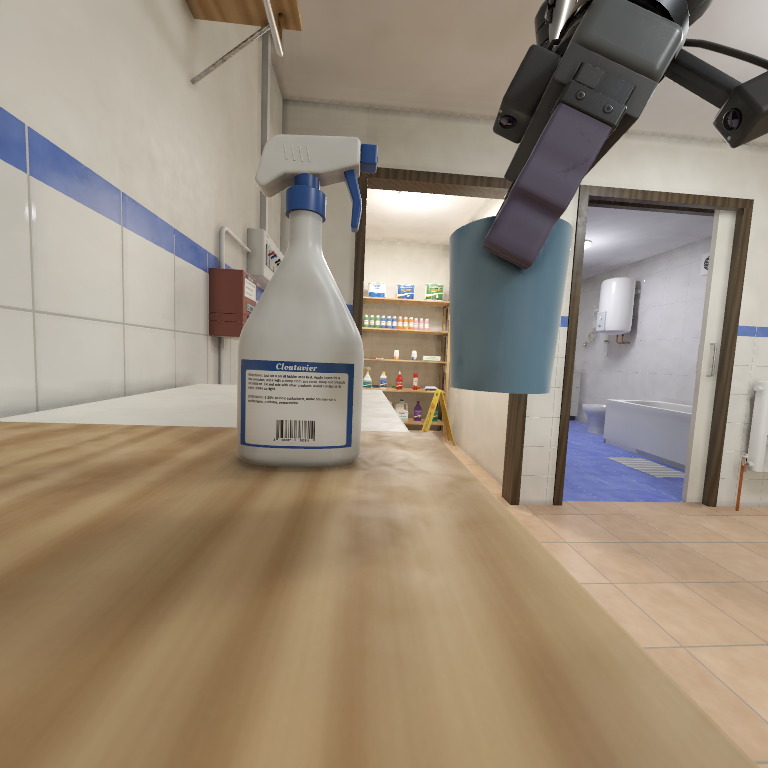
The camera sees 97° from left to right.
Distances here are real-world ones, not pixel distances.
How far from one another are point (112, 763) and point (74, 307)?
0.74m

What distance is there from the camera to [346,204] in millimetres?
2052

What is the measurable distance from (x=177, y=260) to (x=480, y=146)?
1.99 meters

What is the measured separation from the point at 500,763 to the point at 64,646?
128 mm

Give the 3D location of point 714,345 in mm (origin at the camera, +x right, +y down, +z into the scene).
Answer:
(2255, -263, 2313)

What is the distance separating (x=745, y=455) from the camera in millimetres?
2298

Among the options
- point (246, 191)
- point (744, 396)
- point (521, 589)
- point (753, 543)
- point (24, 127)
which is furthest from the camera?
point (744, 396)

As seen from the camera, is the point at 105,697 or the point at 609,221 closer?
the point at 105,697

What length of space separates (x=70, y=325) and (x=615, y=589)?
2023mm

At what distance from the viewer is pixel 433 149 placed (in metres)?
2.06

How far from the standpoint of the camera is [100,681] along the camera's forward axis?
0.09 m

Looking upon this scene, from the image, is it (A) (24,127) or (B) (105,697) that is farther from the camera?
(A) (24,127)

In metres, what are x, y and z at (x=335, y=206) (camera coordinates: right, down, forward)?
(-0.293, -1.073, 2.048)

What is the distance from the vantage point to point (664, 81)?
174.7 cm

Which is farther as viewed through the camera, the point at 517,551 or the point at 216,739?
the point at 517,551

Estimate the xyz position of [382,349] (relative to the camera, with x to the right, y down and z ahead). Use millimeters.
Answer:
(-20, -450, 4417)

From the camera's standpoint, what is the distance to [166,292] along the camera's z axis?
0.87 metres

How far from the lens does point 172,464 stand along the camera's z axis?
272 mm

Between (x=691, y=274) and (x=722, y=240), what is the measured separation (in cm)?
208.8

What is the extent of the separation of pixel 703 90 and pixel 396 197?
332.1 cm

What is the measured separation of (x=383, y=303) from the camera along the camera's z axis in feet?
14.29

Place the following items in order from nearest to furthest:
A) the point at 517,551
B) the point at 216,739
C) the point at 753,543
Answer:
1. the point at 216,739
2. the point at 517,551
3. the point at 753,543

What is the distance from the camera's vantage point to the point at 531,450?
2.27 m
